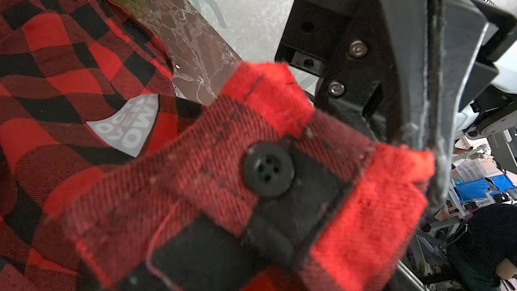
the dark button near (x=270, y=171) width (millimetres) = 12
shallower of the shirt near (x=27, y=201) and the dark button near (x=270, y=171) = dark button
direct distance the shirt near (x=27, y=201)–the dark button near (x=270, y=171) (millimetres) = 204
